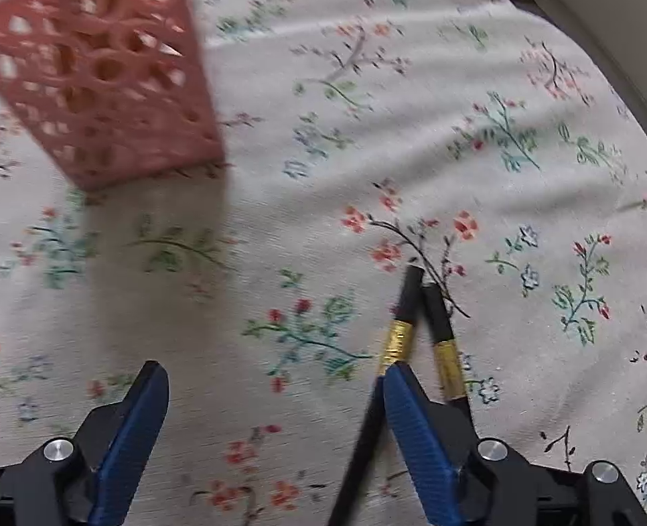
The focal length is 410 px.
Prompt: Let me know the depth of point [347, 47]. I need it in mm. Tell me briefly.
Response: Roughly 199 mm from the viewpoint.

Prompt: Quick check: how far is point [551, 91] from point [330, 488] (mm)? Tell me briefly.
Response: Roughly 228 mm in a straight line.

Prompt: What depth does the camera see the floral tablecloth located at [512, 163] at (mm)? Tell me briefly. Not visible? Then just say 'NOT_FOUND'.
Response: Around 176 mm.

